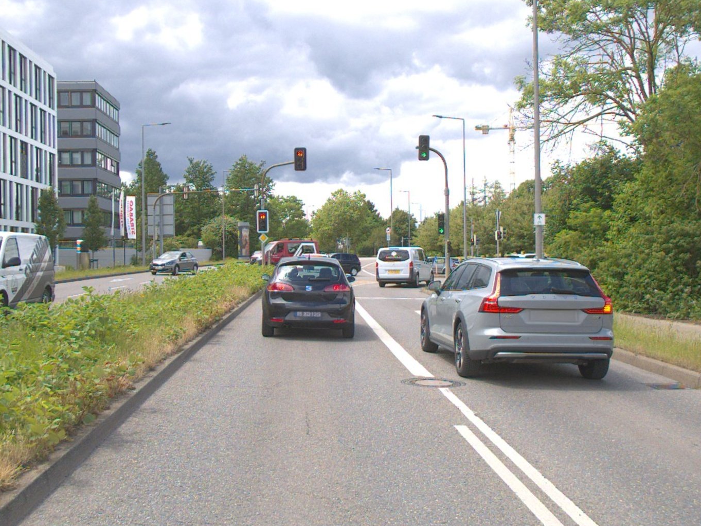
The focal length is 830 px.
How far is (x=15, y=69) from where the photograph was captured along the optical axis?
6822 centimetres

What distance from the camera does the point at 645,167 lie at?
28.6 meters

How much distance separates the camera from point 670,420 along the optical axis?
317 inches

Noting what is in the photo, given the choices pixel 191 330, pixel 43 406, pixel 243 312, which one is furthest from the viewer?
pixel 243 312

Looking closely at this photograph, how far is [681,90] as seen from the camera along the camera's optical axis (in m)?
25.5

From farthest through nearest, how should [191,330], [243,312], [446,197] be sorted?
[446,197] > [243,312] > [191,330]

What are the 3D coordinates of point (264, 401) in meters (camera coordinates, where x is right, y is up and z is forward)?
(-0.91, -1.38, 8.73)

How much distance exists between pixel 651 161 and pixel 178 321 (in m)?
20.4

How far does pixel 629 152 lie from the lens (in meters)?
33.5

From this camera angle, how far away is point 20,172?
224 ft

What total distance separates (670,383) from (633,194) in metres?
19.2

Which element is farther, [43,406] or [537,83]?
[537,83]

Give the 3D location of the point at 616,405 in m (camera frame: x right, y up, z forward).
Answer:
(2.76, -1.41, 8.79)

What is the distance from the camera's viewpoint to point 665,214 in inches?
1057

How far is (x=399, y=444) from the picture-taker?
6.86m

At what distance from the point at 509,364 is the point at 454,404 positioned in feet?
4.70

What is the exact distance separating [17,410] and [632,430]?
5.18m

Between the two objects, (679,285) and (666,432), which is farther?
(679,285)

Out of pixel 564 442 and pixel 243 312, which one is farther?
pixel 243 312

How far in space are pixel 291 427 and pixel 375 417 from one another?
989mm

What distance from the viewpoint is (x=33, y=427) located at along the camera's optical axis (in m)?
5.42

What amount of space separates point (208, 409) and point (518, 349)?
11.8 ft

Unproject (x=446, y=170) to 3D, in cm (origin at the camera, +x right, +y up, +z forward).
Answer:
(397, 368, 3467)
